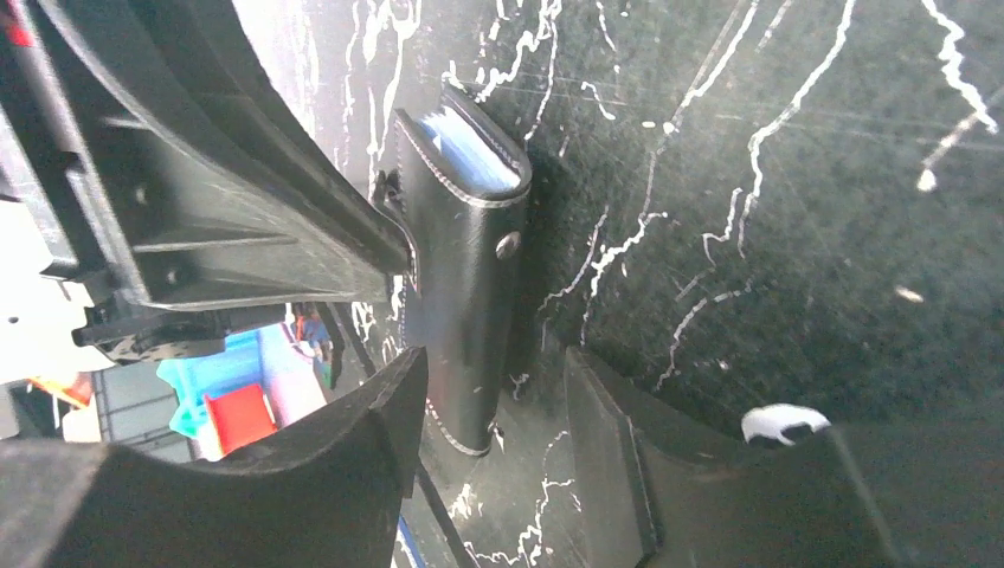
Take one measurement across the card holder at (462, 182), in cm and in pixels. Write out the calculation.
Real size ≈ 12.5 cm
Opposite edges: (462, 94), (462, 451)
Size in the image = 451 − 94 = 357 px
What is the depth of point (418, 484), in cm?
30.8
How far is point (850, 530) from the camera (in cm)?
3.4
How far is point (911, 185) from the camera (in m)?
0.077
